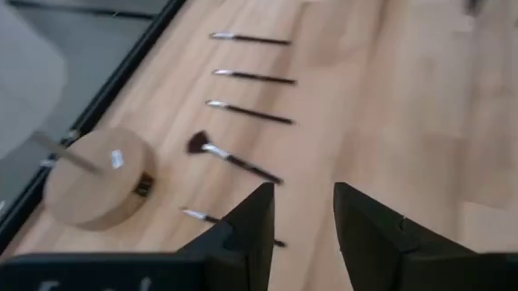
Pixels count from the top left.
Whether the thin makeup brush at (x=211, y=103) is to the gripper's right. Yes or no? no
Given the gripper's current pointing direction, how far ahead of the fingertips is the thin makeup brush at (x=211, y=103)? In inches, please. Round it. 13
